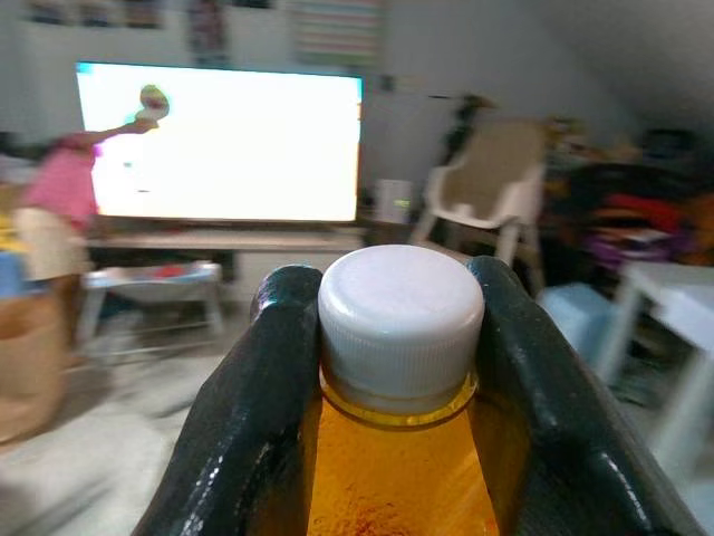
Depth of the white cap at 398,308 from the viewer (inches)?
2.7 in

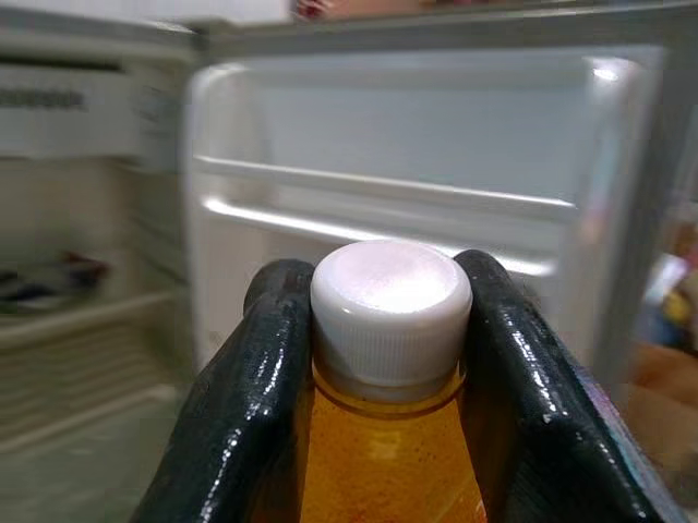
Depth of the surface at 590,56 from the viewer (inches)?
10.6 in

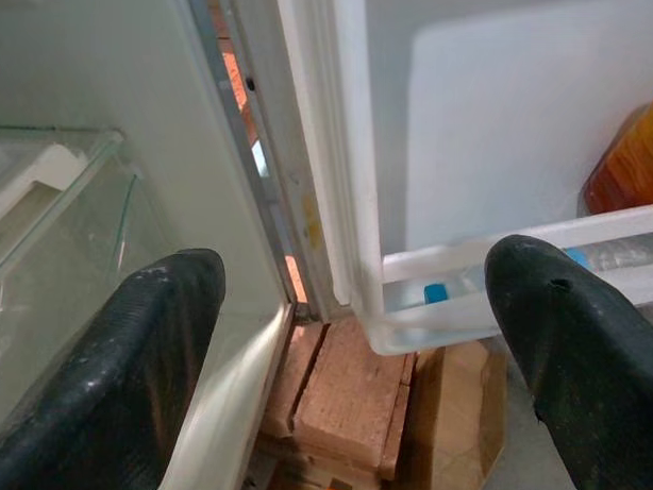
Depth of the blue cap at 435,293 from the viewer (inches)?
12.9 in

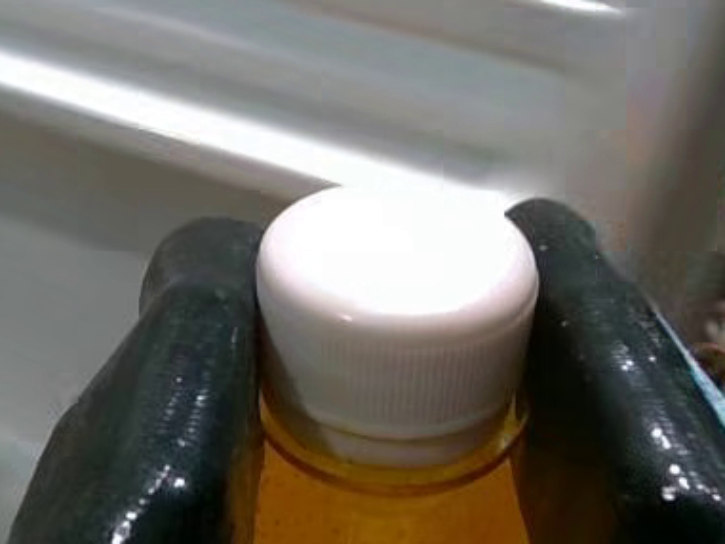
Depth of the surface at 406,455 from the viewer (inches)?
3.0 in

